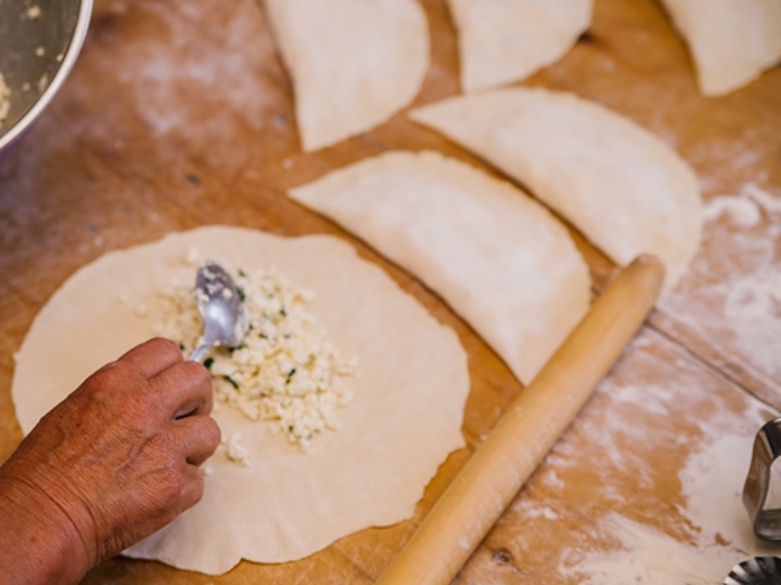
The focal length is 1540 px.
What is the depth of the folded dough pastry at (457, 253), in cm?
94.5
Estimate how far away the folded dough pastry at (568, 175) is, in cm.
98.0
